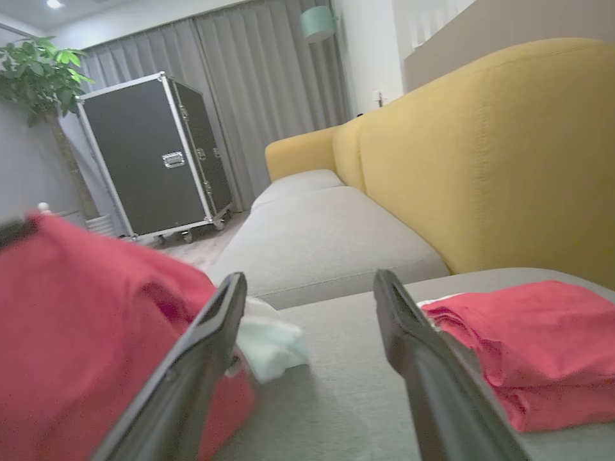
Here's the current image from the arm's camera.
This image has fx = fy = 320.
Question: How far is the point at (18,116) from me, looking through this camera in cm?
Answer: 276.0

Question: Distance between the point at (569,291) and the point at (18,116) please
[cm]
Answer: 388.7

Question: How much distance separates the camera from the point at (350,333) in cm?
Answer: 35.7

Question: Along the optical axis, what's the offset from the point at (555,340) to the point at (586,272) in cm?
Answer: 33.5

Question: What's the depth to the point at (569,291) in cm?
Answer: 29.4

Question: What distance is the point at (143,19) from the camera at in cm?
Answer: 330.2

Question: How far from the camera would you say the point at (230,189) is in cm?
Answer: 360.5

